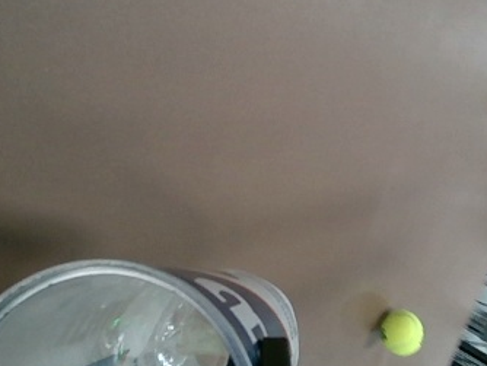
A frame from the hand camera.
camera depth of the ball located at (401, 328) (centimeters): 86.2
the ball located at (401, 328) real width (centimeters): 6.4
